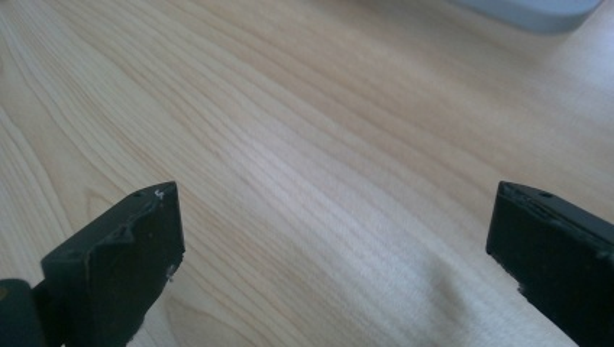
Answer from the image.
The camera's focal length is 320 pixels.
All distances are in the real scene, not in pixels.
Question: Straight-line distance, point (x=288, y=133) to point (x=484, y=62)? Tell me briefly.
Answer: Point (x=288, y=133) and point (x=484, y=62) are 11.5 cm apart.

Question: Which is nearer to us in this shot, point (x=288, y=133) or point (x=248, y=243)? Use a full sentence.
Answer: Between point (x=288, y=133) and point (x=248, y=243), the one that comes first in depth is point (x=248, y=243).

Question: How far is point (x=374, y=133) from where the picture was taken? Tell me briefly.
Answer: The distance between the lens and point (x=374, y=133) is 15.6 cm.

Question: How far away from the viewer does point (x=219, y=185) sit? Tell me briefly.
Answer: The depth at point (x=219, y=185) is 15.1 cm.

